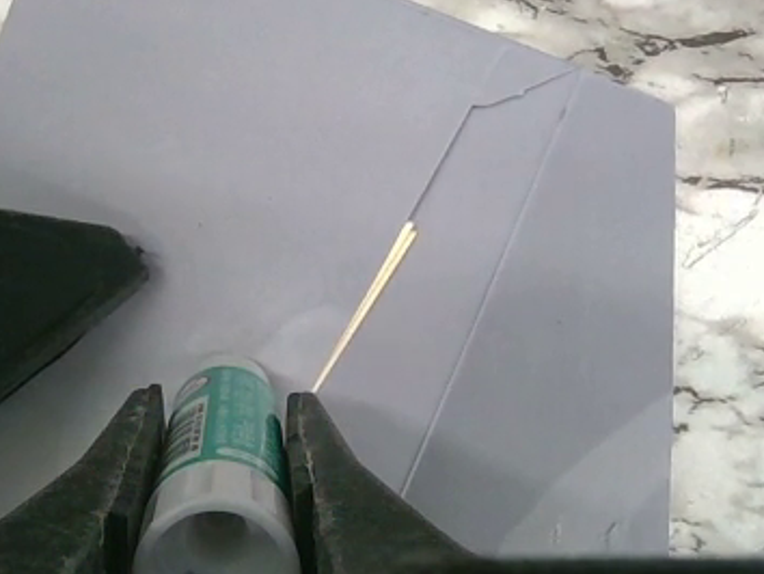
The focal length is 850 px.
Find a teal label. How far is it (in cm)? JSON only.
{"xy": [223, 411], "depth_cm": 12.7}
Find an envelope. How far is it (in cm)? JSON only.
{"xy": [199, 91], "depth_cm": 16.9}
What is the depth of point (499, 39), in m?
0.164
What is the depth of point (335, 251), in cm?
16.7
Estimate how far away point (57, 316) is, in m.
0.151
